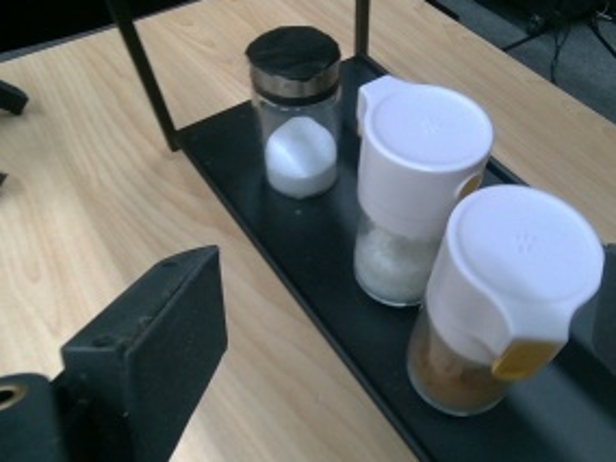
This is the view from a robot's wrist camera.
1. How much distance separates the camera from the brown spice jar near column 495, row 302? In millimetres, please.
156
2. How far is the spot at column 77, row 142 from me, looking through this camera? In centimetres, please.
42.5
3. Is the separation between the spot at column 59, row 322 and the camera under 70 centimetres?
Yes.
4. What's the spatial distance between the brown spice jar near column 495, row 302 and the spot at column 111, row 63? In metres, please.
0.463
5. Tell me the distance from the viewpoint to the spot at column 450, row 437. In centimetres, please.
25.0
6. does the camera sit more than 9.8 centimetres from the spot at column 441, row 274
Yes.
